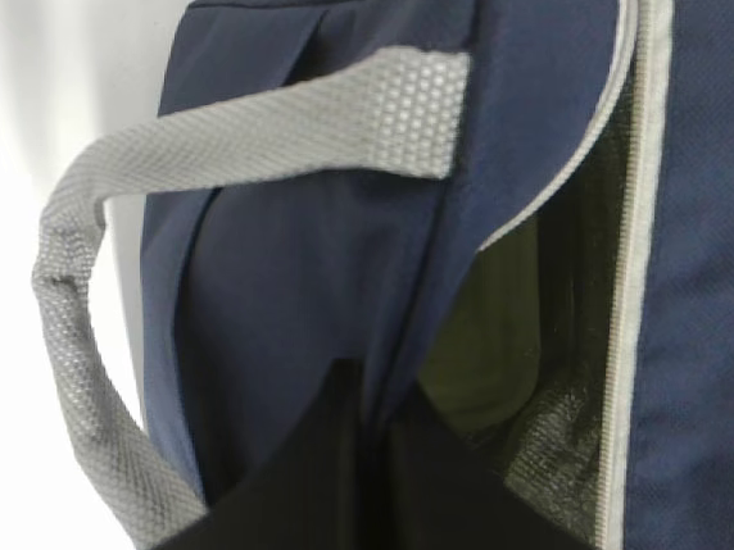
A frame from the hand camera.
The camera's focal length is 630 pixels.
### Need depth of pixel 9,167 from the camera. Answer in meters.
Approximately 0.272 meters.

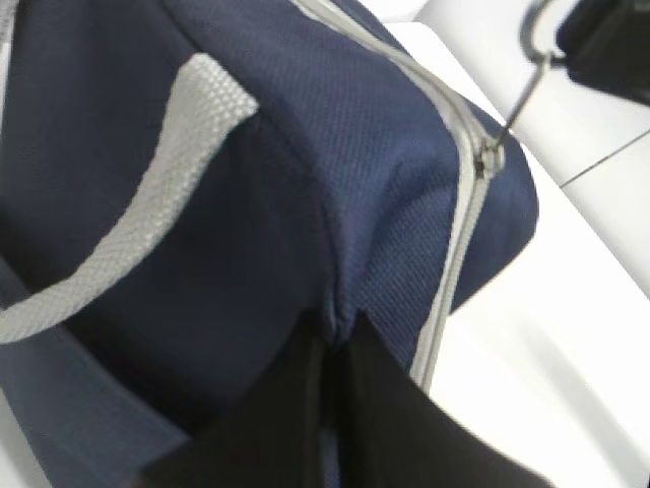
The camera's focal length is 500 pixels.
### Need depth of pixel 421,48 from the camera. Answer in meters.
Approximately 0.693 meters.

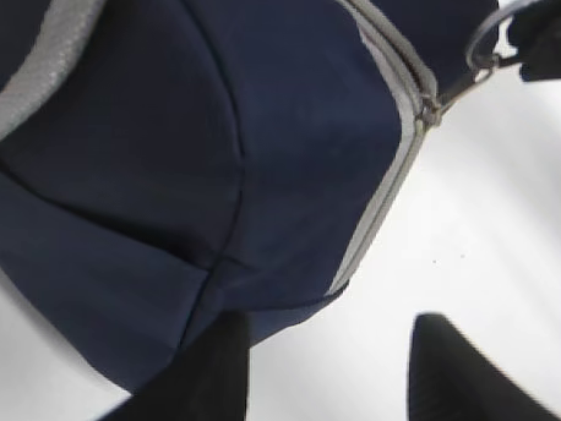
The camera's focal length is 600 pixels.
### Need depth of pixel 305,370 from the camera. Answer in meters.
Approximately 0.369 meters.

